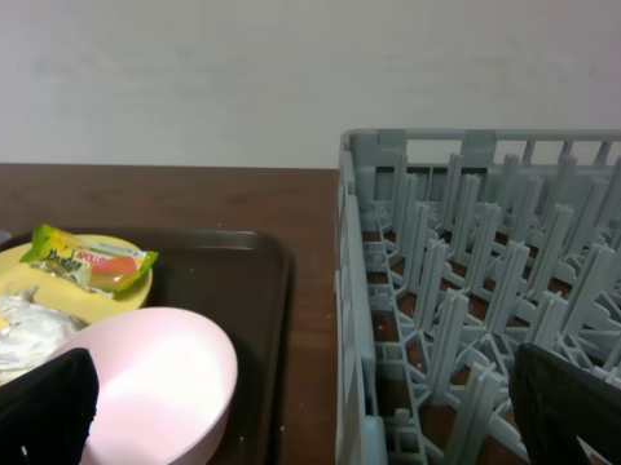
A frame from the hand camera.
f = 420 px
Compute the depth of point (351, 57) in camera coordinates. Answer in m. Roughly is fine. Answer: 0.53 metres
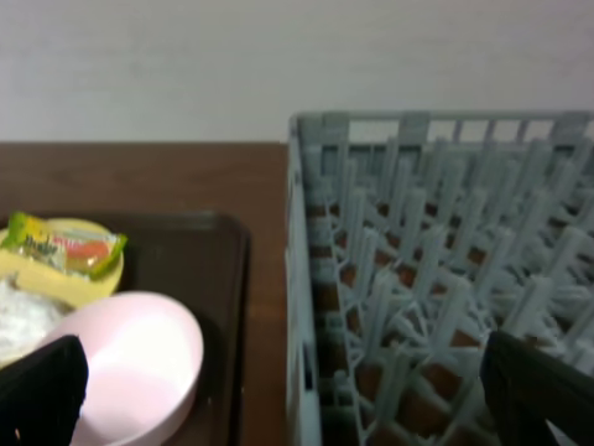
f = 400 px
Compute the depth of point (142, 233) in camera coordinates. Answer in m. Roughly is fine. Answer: 0.44 metres
